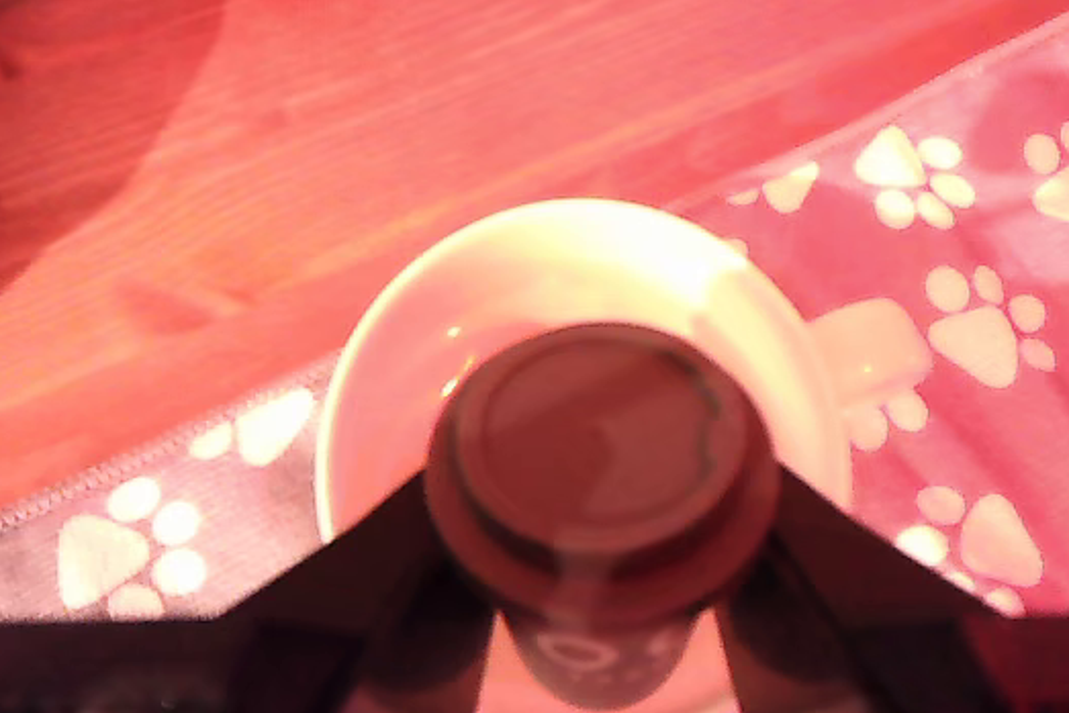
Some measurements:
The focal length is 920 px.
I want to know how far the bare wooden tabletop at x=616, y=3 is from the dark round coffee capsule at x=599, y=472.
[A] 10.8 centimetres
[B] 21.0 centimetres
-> [B] 21.0 centimetres
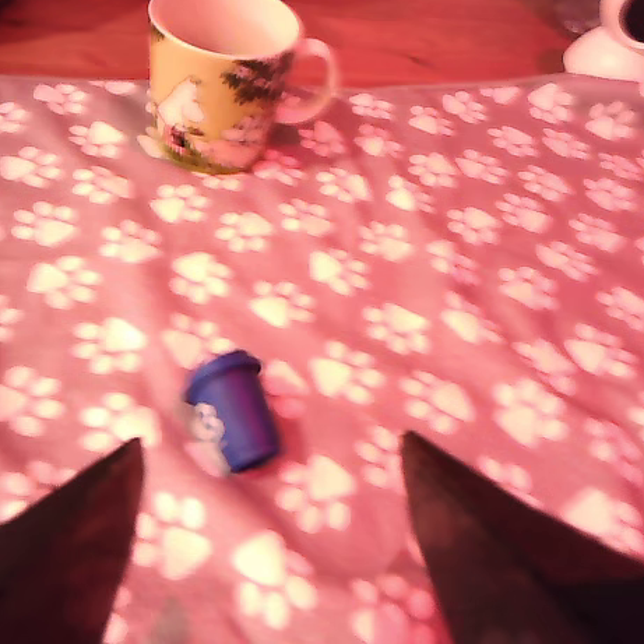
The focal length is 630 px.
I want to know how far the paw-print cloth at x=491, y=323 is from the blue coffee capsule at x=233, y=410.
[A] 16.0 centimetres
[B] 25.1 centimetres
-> [A] 16.0 centimetres
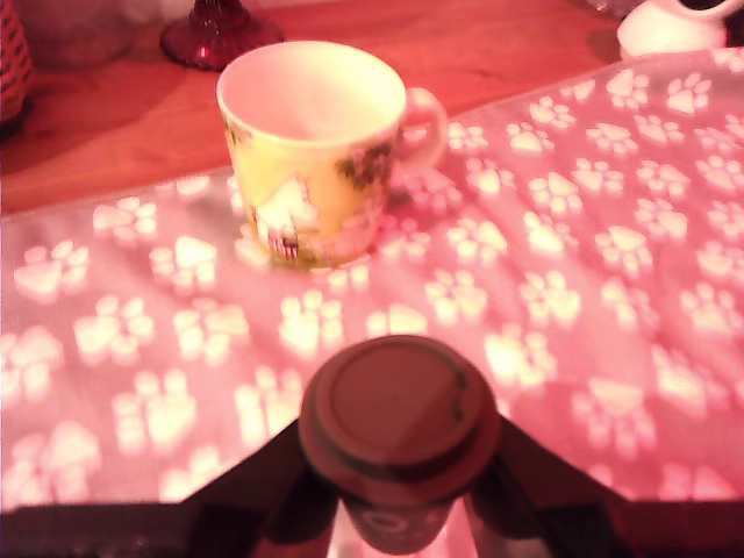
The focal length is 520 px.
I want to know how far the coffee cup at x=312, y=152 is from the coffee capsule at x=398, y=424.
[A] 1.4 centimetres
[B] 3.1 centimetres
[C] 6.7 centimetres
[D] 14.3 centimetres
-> [D] 14.3 centimetres
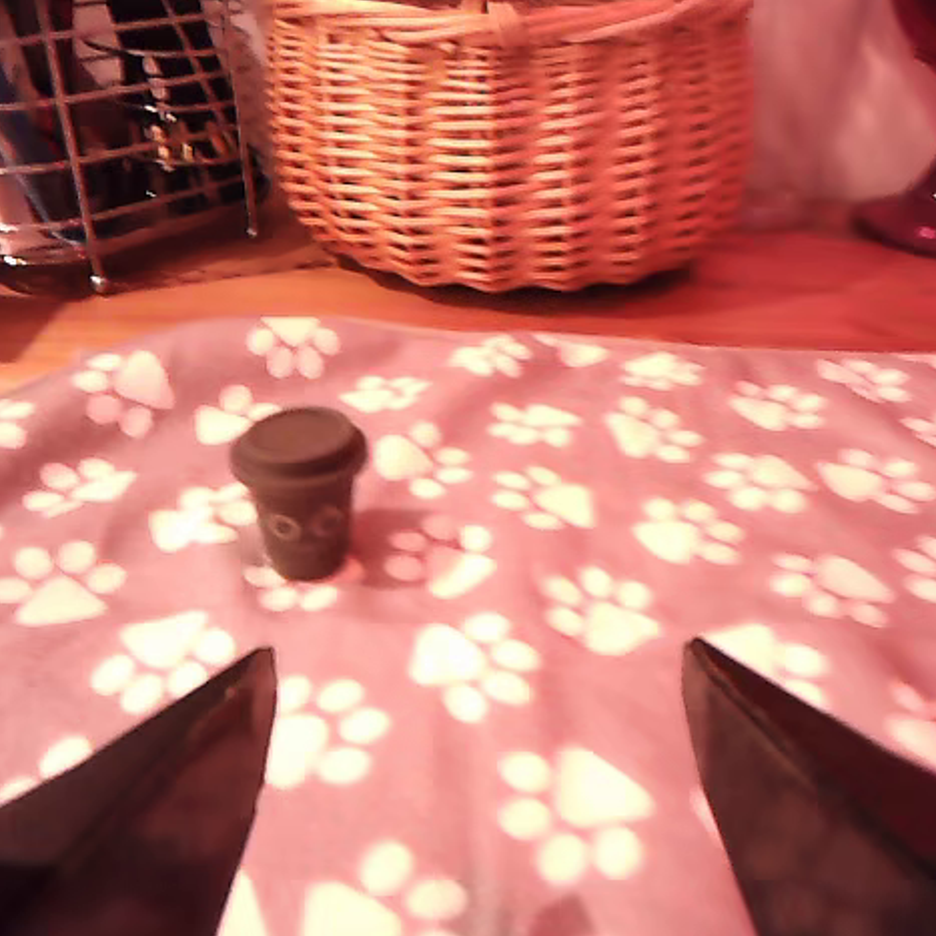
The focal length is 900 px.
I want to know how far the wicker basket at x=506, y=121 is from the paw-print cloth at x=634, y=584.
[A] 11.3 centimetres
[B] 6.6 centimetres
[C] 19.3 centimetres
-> [C] 19.3 centimetres
